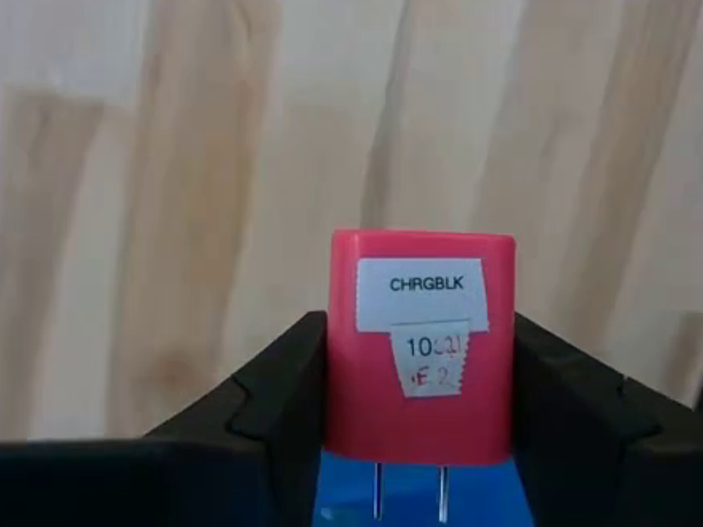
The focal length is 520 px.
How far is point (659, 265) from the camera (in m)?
0.253
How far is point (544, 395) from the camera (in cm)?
8.0
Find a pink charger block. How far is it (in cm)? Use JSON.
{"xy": [408, 286], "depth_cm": 8.9}
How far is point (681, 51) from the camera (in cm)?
23.0
